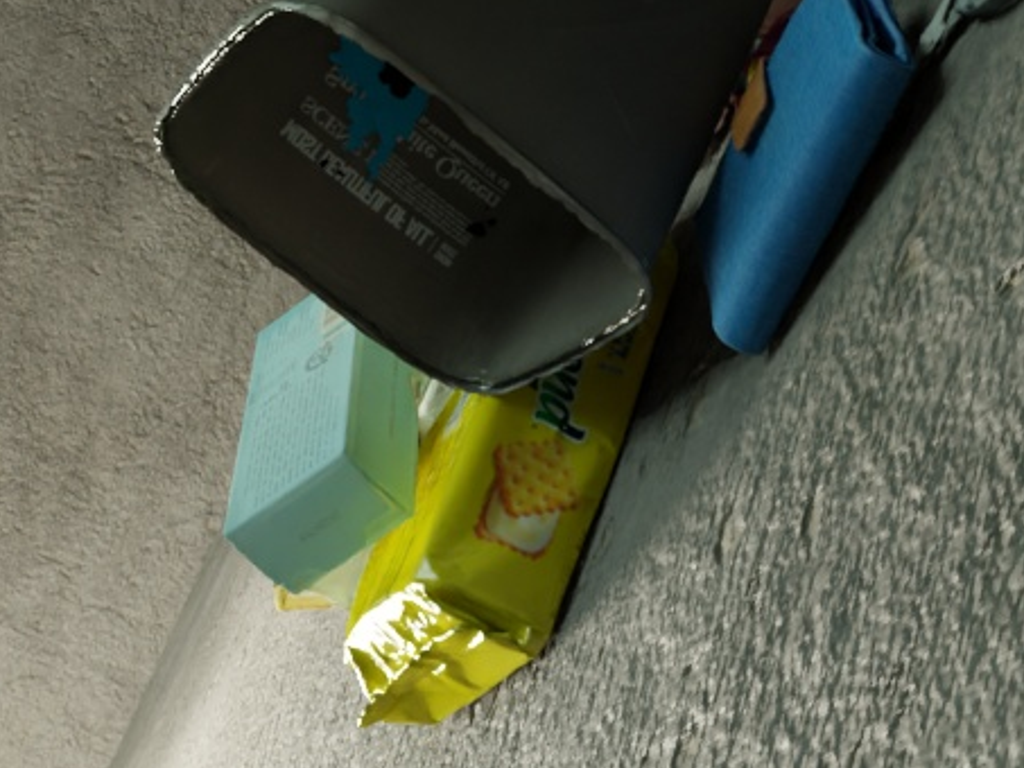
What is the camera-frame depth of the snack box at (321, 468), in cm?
100.3
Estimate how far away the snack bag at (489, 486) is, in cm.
98.5
